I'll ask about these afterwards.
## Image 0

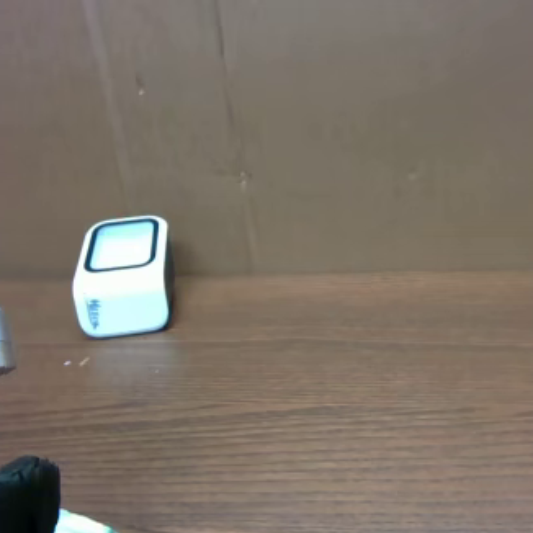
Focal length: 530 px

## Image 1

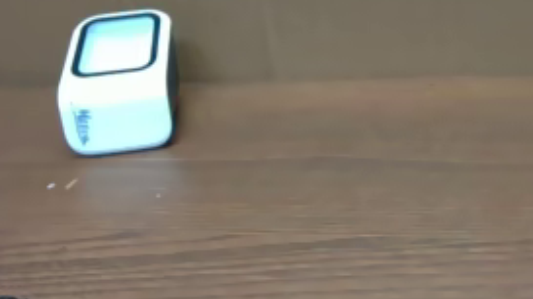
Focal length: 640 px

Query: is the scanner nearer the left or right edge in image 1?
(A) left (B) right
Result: A
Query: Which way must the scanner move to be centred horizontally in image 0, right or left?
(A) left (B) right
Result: B
